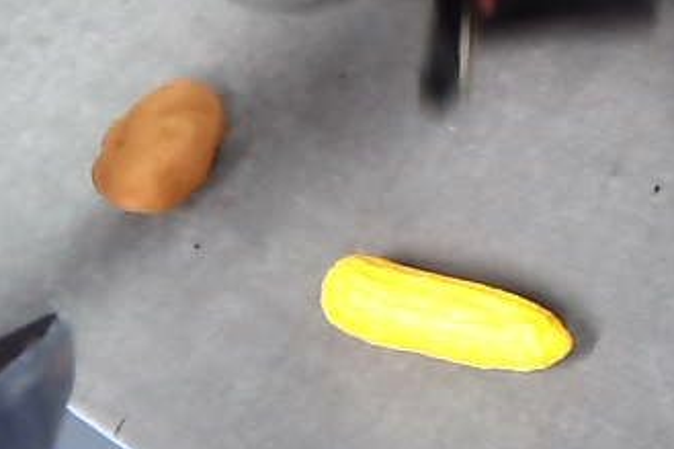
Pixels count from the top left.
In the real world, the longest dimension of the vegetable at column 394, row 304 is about 13.2 cm.
